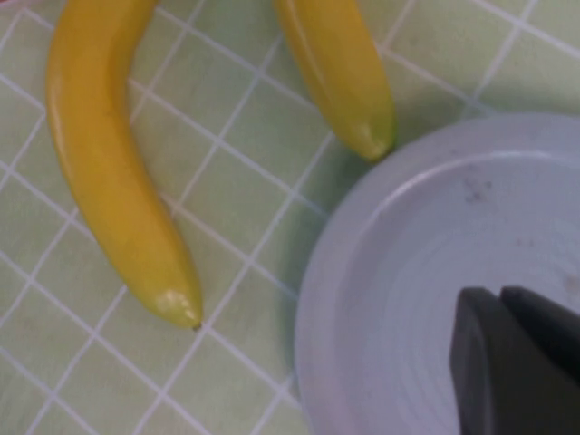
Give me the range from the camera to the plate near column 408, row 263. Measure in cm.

25.6 cm.

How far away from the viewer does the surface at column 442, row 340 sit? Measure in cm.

25.0 cm.

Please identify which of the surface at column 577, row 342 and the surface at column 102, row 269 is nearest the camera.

The surface at column 577, row 342.

